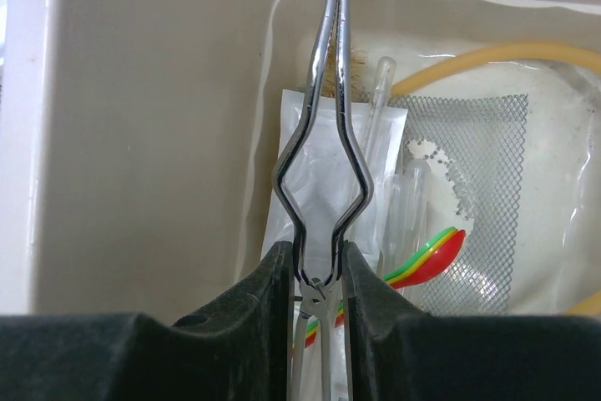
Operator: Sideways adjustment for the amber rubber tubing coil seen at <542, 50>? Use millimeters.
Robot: right: 109 mm
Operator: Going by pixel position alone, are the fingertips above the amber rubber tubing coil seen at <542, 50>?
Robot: no
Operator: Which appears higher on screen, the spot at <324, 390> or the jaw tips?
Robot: the jaw tips
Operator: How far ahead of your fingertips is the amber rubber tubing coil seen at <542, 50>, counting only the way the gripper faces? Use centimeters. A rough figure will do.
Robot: roughly 9 cm
